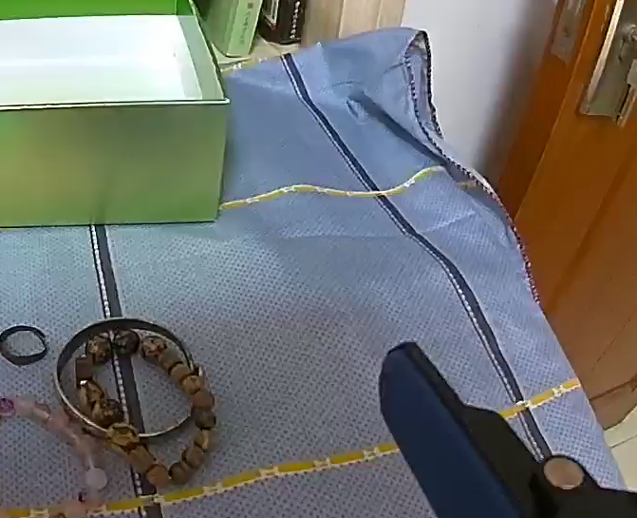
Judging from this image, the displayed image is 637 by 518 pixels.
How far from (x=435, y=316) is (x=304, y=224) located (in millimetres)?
86

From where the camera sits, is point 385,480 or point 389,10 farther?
point 389,10

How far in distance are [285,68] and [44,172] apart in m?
0.228

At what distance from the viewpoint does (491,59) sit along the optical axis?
1.767 ft

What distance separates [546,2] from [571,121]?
0.527 feet

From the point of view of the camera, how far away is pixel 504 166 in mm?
489

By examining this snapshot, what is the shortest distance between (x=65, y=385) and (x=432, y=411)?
169mm

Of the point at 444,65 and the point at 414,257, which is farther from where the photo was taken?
the point at 444,65

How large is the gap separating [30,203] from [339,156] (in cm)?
19.4

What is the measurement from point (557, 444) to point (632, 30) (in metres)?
0.311

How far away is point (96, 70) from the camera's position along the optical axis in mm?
397

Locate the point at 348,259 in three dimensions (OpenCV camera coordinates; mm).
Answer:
(16, 0, 299)

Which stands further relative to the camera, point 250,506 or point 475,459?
point 250,506

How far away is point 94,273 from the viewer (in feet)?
0.855

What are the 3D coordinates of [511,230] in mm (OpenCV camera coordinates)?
(119, -14, 344)

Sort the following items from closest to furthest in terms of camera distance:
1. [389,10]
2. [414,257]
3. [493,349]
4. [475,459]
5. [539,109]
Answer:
[475,459] → [493,349] → [414,257] → [389,10] → [539,109]

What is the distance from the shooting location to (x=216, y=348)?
9.63 inches

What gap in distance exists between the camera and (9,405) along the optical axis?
7.79 inches

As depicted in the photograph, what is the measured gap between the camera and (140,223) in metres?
0.290

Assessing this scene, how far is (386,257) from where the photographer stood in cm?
30.4

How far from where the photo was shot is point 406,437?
105mm

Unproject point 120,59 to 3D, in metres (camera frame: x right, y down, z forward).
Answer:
(-0.148, -0.153, 0.409)

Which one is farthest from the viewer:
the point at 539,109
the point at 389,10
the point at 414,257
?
the point at 539,109
